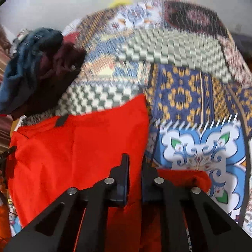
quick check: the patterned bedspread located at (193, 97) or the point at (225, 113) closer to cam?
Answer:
The point at (225, 113).
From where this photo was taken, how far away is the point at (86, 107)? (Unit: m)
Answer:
Approximately 0.231 m.
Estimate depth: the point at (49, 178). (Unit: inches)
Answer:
Approximately 6.4 in.
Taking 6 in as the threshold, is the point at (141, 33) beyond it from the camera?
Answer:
Yes.
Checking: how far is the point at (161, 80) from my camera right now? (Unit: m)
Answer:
Approximately 0.199 m.
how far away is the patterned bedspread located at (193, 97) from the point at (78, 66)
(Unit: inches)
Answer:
Approximately 10.4 in.
